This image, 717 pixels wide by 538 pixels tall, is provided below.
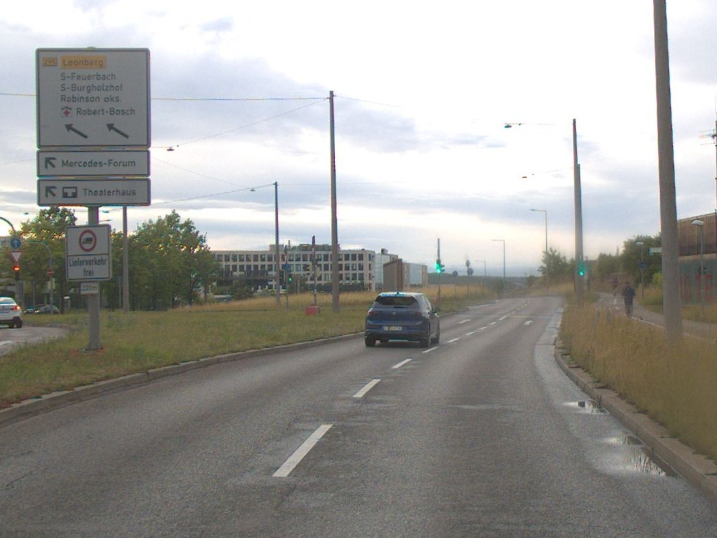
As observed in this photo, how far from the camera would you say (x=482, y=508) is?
23.0ft

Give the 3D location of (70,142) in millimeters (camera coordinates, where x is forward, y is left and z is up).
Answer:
(20392, 5411, 2271)

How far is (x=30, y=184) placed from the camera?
20.2 metres

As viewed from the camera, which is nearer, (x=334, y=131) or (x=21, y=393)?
(x=21, y=393)

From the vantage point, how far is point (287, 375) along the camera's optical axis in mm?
16921

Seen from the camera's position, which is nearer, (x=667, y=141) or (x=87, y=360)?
(x=87, y=360)

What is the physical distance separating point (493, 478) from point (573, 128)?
6190cm

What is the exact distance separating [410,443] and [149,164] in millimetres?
11850

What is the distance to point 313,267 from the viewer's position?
70016mm

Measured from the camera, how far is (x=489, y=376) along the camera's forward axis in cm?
1678

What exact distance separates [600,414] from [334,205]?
155 feet

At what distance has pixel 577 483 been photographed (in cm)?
794

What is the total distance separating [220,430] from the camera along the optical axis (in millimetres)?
10621

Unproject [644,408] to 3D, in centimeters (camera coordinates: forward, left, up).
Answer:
(1144, -316, -147)

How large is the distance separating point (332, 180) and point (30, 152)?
38.9 m

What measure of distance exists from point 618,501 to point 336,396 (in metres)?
6.92

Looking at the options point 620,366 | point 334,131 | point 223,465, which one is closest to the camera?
point 223,465

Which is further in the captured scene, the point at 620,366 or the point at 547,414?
the point at 620,366

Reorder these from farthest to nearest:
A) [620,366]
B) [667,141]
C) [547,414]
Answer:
[667,141]
[620,366]
[547,414]

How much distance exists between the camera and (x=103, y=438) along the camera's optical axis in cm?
1014

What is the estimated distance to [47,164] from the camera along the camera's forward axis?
67.0 ft

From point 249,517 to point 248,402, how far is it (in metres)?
6.32

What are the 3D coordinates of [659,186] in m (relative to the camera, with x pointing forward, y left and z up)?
(22.35, -6.52, 1.71)
